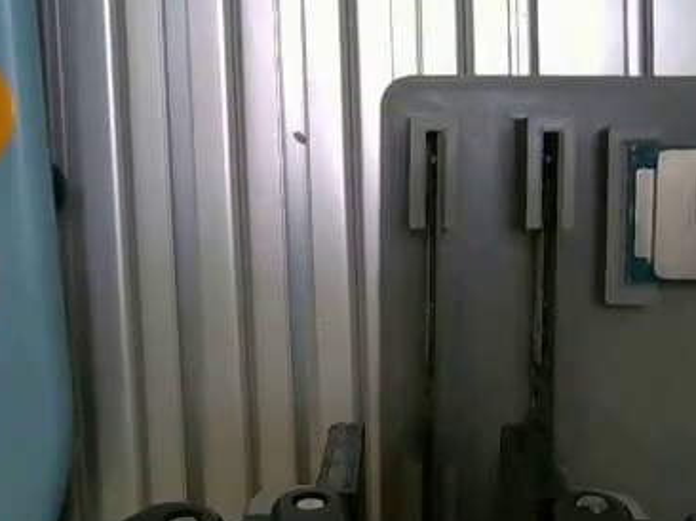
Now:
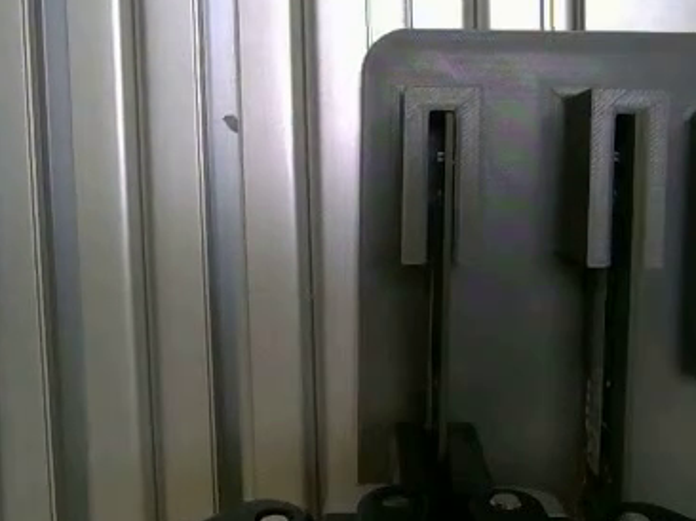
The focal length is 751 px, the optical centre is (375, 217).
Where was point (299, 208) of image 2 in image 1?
[347, 194]
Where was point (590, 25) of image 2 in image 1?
[541, 69]
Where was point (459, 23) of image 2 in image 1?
[454, 69]
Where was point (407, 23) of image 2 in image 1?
[419, 70]
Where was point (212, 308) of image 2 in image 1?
[287, 260]
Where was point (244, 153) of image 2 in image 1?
[310, 157]
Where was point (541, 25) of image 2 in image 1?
[509, 70]
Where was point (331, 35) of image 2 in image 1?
[368, 78]
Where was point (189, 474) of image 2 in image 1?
[272, 370]
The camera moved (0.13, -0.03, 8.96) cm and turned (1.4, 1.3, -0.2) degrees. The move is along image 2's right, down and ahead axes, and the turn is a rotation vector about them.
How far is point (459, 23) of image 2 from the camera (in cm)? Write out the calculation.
Match in image 1: (454, 69)
Lens distortion: small
Corrected for the turn = (454, 69) rotated by (-1.4, -1.3, 0.2) degrees = (437, 89)
Disparity in y = 89 - 23 = 66 px
Pixels from centre = 89 - 217 = -128 px
Depth = (focal length * move down - pixels from centre * move ahead) / disparity = (751 * (-0.03) - (-128) * 8.96) / 66 = (-22.53 - (-1146.88)) / 66 = 1124.35 / 66 = 17.0 cm
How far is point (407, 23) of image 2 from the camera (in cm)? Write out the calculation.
Match in image 1: (419, 70)
Lens distortion: small
Corrected for the turn = (419, 70) rotated by (-1.4, -1.3, 0.2) degrees = (402, 89)
Disparity in y = 89 - 23 = 66 px
Pixels from centre = 89 - 217 = -128 px
Depth = (focal length * move down - pixels from centre * move ahead) / disparity = (751 * (-0.03) - (-128) * 8.96) / 66 = (-22.53 - (-1146.88)) / 66 = 1124.35 / 66 = 17.0 cm
